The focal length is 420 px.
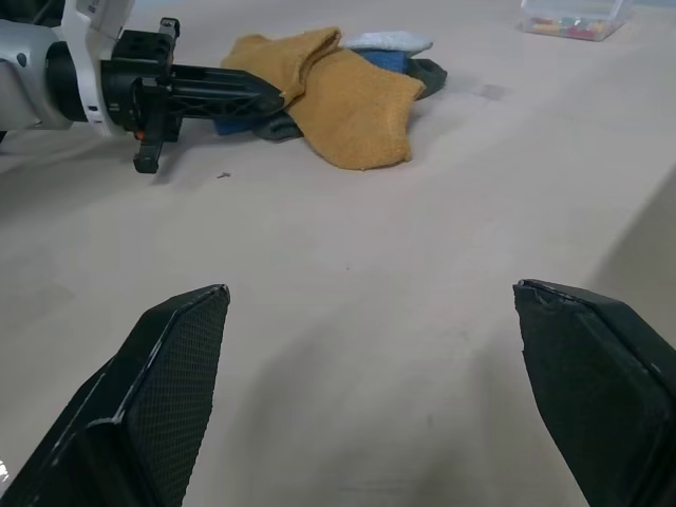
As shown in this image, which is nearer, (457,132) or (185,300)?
(185,300)

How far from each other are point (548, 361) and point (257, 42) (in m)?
0.33

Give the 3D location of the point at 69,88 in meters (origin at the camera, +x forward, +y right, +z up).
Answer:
(0.241, -0.157, 0.099)

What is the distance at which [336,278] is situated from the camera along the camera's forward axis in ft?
0.61

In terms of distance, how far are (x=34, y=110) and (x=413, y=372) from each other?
26.7 cm

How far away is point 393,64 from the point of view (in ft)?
1.04

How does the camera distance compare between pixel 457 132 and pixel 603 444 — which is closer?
pixel 603 444

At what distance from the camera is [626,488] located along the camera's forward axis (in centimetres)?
6.1

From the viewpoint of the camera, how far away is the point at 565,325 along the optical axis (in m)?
0.08

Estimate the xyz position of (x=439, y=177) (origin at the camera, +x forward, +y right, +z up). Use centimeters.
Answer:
(24.7, 6.3, 4.6)

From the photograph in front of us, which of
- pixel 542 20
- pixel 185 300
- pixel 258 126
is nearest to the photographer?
pixel 185 300

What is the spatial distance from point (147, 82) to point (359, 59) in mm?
149

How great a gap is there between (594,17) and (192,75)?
1.436ft

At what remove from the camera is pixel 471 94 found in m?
0.34

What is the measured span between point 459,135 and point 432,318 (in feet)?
0.56

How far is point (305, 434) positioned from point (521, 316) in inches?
3.04

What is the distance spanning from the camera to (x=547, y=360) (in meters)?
0.08

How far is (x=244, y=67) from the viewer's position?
0.31 m

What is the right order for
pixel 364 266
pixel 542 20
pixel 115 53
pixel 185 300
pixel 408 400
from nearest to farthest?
pixel 185 300
pixel 408 400
pixel 364 266
pixel 115 53
pixel 542 20

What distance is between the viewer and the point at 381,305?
173mm

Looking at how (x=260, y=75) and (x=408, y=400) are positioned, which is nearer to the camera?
(x=408, y=400)

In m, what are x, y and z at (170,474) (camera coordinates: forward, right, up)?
(0.067, -0.027, -0.036)

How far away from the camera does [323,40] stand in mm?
296
